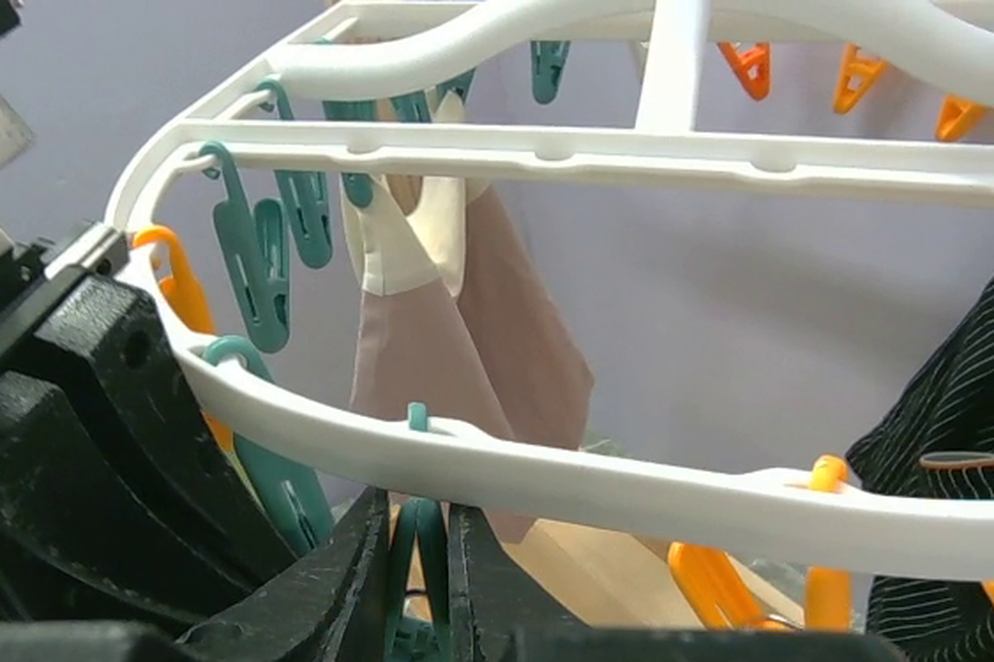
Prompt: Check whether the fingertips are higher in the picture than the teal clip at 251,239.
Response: No

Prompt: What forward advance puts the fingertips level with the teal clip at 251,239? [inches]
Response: Roughly 4.5 inches

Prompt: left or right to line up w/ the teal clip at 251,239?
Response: Left

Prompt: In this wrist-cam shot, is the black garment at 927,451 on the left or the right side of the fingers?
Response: Right

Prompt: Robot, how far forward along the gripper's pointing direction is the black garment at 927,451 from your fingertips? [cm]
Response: Roughly 12.0 centimetres

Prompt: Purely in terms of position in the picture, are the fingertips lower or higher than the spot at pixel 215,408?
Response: Lower

